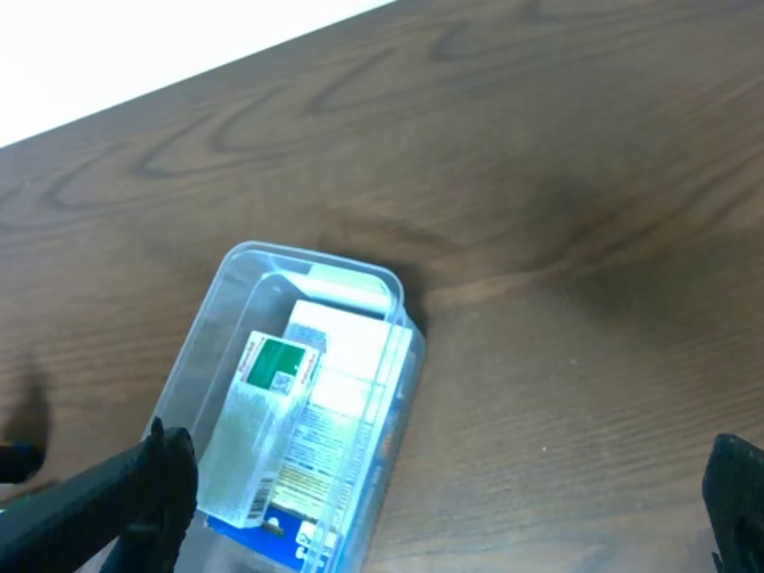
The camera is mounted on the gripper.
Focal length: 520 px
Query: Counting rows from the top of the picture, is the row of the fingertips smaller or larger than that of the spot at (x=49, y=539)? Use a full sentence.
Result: The row number is smaller for the fingertips.
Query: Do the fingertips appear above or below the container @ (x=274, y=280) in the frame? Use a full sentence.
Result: The fingertips appear below the container @ (x=274, y=280) in the frame.
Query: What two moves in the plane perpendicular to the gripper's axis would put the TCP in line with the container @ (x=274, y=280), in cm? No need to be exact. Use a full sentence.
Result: To center the container @ (x=274, y=280) on the tool axis, the gripper moves 14 cm left and 10 cm down.
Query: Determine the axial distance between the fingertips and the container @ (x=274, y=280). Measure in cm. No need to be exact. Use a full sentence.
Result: The along-axis distance from the fingertips to the container @ (x=274, y=280) works out to 30 cm.
